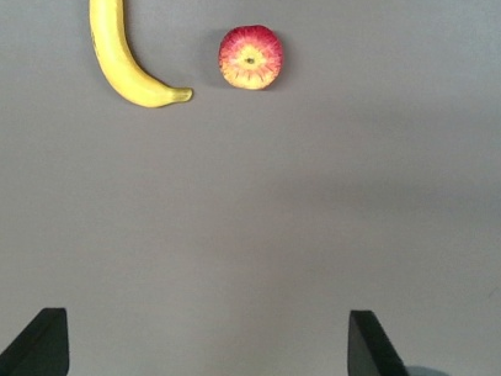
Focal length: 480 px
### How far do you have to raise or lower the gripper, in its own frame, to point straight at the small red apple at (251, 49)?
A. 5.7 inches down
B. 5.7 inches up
B

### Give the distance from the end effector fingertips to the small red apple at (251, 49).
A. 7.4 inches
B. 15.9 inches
B

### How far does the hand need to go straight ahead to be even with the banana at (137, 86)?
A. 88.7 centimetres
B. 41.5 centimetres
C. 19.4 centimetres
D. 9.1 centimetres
B

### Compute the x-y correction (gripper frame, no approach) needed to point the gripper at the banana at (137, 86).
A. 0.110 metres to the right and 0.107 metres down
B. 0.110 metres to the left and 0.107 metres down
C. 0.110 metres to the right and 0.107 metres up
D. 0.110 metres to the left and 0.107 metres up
D

